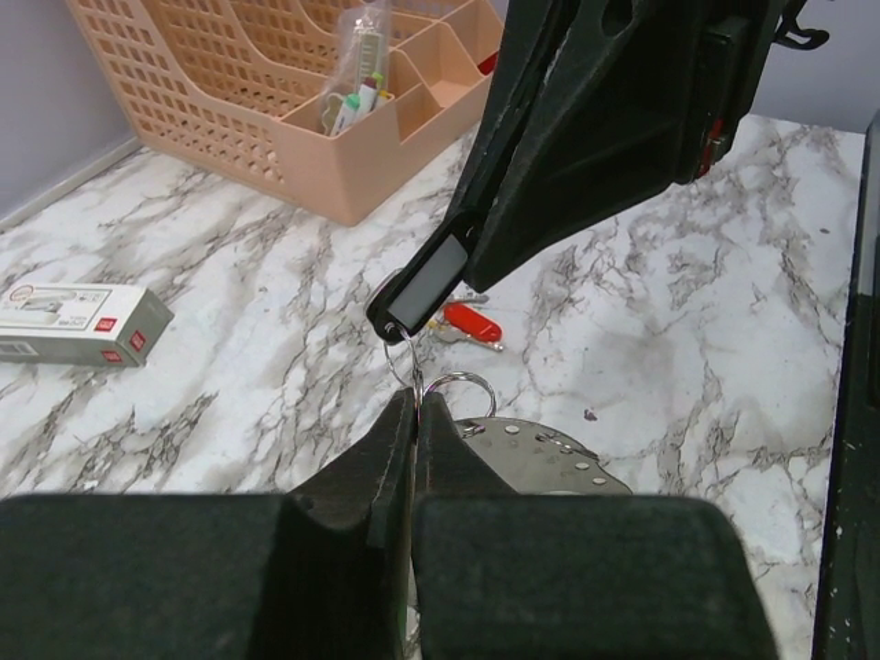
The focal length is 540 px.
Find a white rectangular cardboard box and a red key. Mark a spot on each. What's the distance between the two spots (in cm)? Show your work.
White rectangular cardboard box: at (69, 323), depth ≈ 38.1 cm
Red key: at (459, 315), depth ≈ 40.6 cm
Offset across the image ≈ 28.0 cm
Depth offset = 40.6 − 38.1 = 2.5 cm
Straight-line distance = √(offset across the image² + depth offset²) = √(28.0² + 2.5²) = 28.1 cm
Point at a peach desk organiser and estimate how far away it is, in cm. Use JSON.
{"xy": [215, 79], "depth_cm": 57.7}
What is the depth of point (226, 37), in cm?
52.9
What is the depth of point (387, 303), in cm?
15.4
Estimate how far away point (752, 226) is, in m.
0.464
